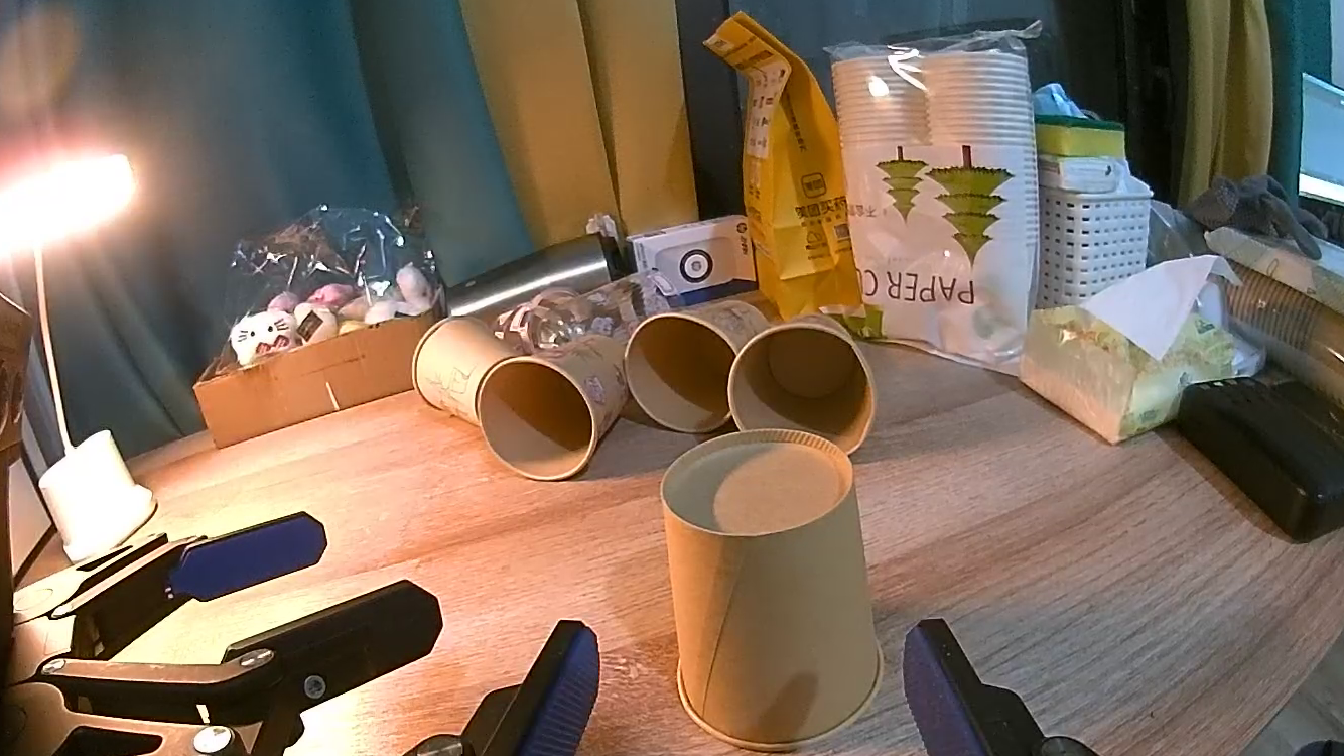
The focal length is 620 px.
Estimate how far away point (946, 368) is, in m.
0.397
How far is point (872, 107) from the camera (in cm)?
36.4
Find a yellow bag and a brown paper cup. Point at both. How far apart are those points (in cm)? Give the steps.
Yellow bag: at (789, 178), depth ≈ 45.4 cm
Brown paper cup: at (773, 602), depth ≈ 15.3 cm
Difference across the image ≈ 26.3 cm
Depth difference = 45.4 - 15.3 = 30.1 cm
Straight-line distance = sqrt(difference across the image^2 + depth difference^2) = sqrt(26.3^2 + 30.1^2) = 40.0 cm
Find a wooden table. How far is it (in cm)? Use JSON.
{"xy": [1111, 572], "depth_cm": 21.9}
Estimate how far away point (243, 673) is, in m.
0.082
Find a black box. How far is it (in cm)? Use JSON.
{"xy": [1283, 452], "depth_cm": 21.4}
